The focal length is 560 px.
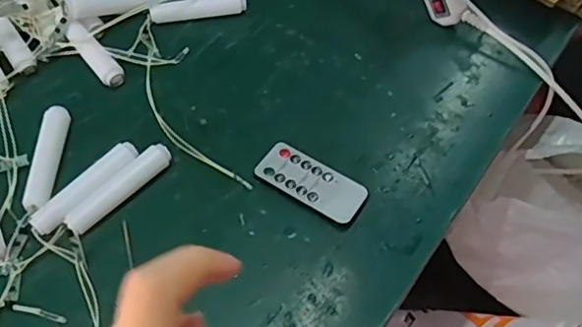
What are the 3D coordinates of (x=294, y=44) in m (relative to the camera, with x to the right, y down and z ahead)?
(0.003, -0.112, 0.529)

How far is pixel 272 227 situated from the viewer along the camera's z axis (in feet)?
1.352

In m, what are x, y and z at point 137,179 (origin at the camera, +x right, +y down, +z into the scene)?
(-0.115, 0.012, 0.417)

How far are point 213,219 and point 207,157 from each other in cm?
5.5

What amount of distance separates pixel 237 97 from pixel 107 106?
110 mm

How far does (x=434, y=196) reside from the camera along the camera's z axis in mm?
430

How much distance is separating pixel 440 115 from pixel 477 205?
7.19 inches

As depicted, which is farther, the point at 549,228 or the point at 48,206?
the point at 549,228

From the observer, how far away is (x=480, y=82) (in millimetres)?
509

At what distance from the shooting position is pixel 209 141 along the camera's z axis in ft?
1.488

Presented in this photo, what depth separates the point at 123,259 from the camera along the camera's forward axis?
0.385 metres

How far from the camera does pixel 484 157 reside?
455mm

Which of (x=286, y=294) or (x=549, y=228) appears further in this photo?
(x=549, y=228)

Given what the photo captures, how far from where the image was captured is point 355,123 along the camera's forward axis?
1.545ft

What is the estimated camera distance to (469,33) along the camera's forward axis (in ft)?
1.798

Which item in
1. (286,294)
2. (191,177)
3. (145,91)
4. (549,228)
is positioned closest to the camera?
(286,294)

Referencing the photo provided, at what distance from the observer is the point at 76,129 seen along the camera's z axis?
45.9 cm

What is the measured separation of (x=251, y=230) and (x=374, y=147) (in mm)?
126

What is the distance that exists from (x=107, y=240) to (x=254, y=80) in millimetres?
190

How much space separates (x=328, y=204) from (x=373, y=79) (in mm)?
145

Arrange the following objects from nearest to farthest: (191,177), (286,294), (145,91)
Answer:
(286,294)
(191,177)
(145,91)

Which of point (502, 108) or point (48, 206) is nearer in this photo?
point (48, 206)

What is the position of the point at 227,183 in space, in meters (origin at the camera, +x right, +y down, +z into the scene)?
(-0.049, 0.016, 0.430)
